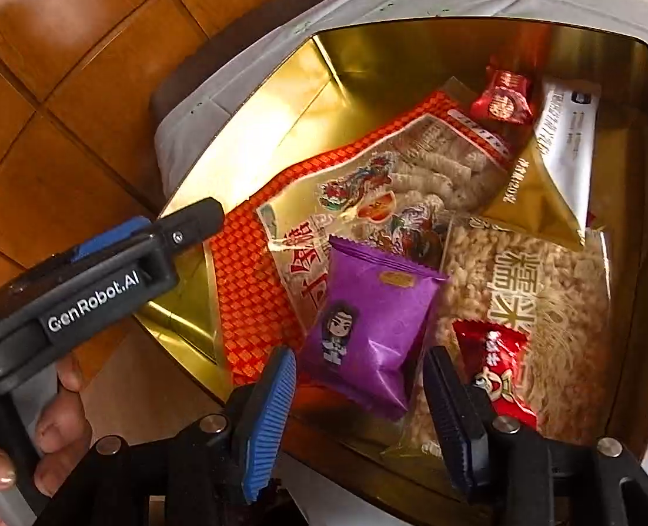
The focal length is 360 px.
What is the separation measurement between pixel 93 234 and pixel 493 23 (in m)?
0.953

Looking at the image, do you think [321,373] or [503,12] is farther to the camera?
[503,12]

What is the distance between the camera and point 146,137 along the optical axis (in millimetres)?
757

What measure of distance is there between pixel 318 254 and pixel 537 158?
119 millimetres

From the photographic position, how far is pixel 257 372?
16.4cm

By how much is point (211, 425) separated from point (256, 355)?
9.3 centimetres

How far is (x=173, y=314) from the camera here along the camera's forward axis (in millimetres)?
241

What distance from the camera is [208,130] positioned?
374 mm

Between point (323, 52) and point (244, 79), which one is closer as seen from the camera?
point (323, 52)

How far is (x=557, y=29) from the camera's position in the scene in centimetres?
16.0

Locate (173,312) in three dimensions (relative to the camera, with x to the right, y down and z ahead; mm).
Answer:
(-108, 35, 242)

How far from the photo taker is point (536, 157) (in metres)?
0.138

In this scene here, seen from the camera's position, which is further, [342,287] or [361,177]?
[361,177]

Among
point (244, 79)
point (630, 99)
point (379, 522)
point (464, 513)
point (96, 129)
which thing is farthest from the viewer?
point (96, 129)

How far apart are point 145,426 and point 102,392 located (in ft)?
0.967

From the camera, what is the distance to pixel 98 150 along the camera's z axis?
0.702 metres

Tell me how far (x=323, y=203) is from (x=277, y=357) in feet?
0.405

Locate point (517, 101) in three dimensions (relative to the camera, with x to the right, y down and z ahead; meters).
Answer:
(0.109, -0.093, 0.169)

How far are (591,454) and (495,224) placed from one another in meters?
0.095

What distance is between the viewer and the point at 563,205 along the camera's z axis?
11.8 cm

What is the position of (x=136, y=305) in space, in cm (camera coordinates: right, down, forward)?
(-6.1, 1.4, 10.5)

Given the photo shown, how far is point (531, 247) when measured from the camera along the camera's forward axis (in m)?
0.124

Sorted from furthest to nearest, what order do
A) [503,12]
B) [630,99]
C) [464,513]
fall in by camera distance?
[503,12] → [630,99] → [464,513]
